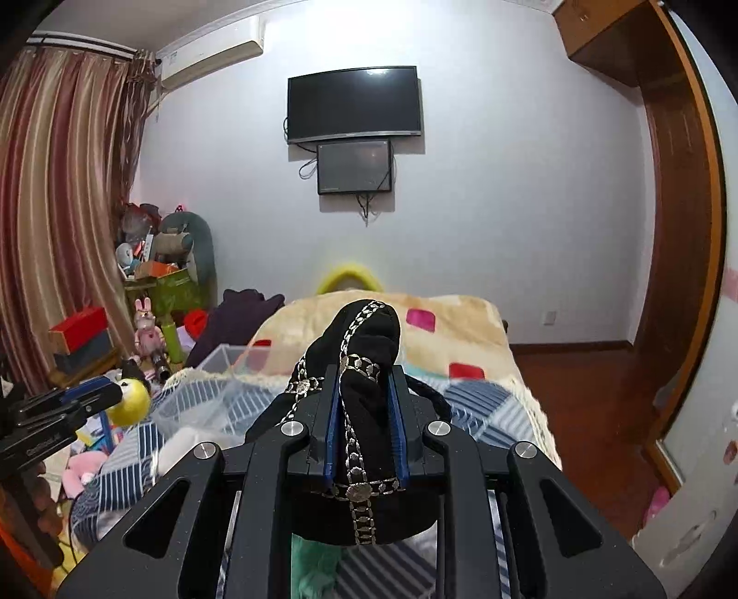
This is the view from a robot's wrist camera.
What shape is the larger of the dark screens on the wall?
A wide rectangle.
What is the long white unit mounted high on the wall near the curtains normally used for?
It is an air conditioner, used for cooling or heating the room.
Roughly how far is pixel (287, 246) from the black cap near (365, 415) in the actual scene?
1.66 metres
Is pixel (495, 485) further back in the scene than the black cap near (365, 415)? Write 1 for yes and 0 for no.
0
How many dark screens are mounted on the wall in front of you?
There are two dark screens on the wall.
